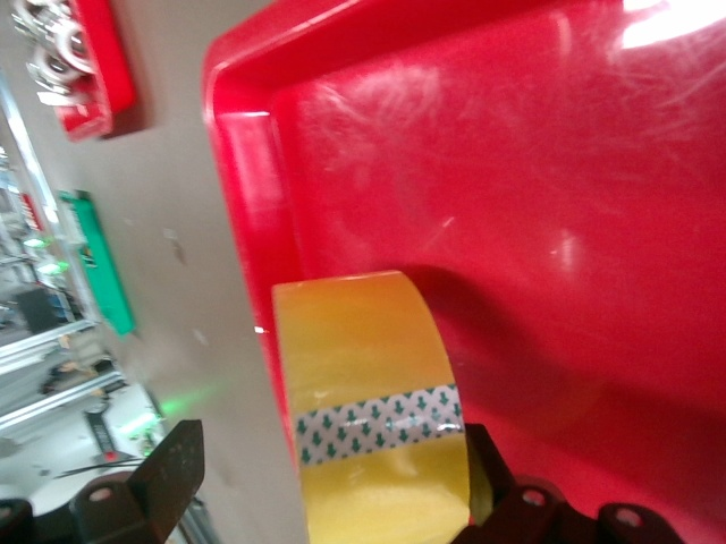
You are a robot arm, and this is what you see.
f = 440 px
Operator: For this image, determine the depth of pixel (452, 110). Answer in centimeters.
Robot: 15.0 centimeters
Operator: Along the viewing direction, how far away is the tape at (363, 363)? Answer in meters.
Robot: 0.134 meters
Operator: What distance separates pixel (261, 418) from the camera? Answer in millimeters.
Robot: 453 millimeters
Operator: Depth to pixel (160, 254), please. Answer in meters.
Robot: 0.554 meters
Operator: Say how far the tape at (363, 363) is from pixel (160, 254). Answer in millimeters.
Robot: 497 millimeters
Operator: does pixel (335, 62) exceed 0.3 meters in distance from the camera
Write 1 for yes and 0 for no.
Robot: 0
